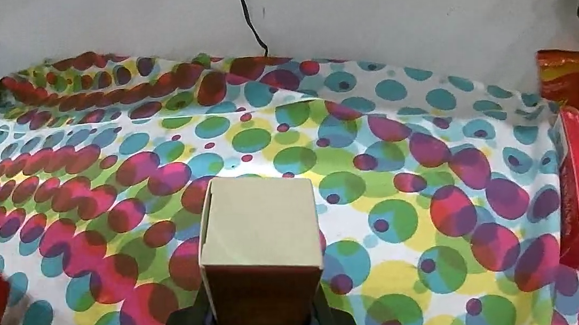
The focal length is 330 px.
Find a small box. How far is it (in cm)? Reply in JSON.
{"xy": [261, 250], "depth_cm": 7.4}
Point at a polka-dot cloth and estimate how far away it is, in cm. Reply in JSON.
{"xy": [87, 163], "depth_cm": 22.1}
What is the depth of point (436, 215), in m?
0.144
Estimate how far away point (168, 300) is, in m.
0.140
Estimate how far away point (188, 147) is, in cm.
21.0
